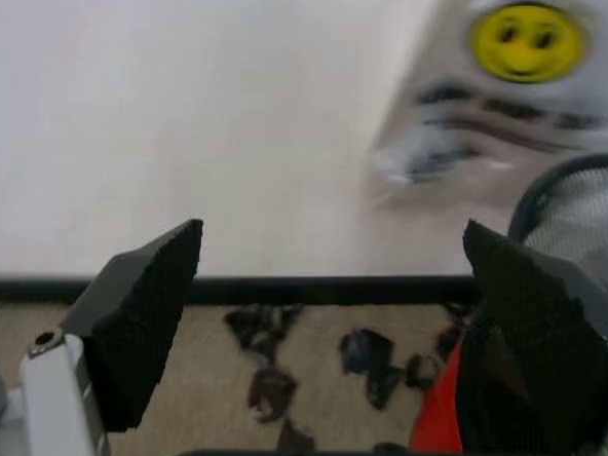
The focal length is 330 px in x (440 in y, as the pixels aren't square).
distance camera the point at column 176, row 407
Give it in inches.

18.6 inches

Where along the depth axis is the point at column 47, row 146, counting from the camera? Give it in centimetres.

41.2 centimetres

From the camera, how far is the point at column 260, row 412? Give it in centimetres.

48.8 centimetres

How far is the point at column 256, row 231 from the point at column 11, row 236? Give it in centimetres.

35.4 centimetres

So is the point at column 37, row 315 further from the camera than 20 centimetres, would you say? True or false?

true

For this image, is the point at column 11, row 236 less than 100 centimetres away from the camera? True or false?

true

